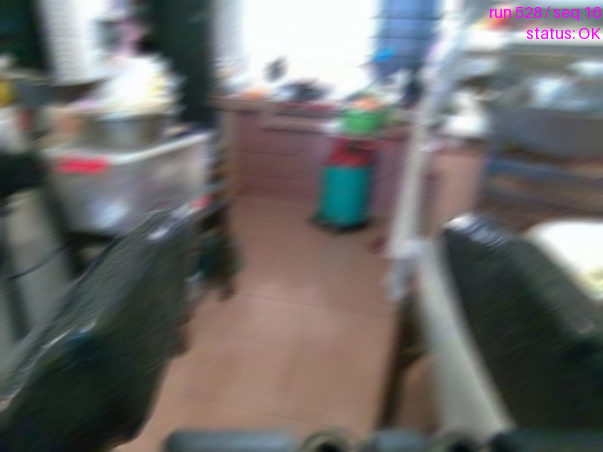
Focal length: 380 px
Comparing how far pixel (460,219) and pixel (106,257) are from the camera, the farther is pixel (460,219).
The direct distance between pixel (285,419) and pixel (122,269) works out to 1090 millimetres.
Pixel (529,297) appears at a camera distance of 67 millimetres.
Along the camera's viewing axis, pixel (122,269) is 67 millimetres out.
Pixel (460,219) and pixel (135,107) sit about 1056 millimetres from each other.
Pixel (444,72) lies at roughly 1017 millimetres from the camera.
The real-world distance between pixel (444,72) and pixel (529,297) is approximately 1091 millimetres.
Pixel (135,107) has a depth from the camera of 997 millimetres.
